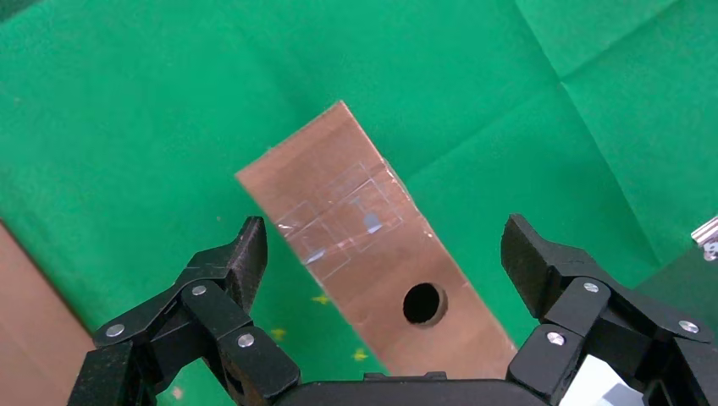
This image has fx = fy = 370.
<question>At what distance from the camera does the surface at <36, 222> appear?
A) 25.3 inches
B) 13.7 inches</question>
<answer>B) 13.7 inches</answer>
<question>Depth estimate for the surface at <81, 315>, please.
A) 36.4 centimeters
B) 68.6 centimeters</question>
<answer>A) 36.4 centimeters</answer>
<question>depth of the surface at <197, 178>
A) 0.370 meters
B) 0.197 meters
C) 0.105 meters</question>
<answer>A) 0.370 meters</answer>
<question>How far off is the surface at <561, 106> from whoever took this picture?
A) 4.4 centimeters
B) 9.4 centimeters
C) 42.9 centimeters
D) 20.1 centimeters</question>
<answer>C) 42.9 centimeters</answer>
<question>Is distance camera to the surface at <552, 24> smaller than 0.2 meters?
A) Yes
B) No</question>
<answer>B) No</answer>
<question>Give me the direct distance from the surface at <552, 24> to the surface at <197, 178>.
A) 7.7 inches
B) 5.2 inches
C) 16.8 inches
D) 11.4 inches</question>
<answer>C) 16.8 inches</answer>
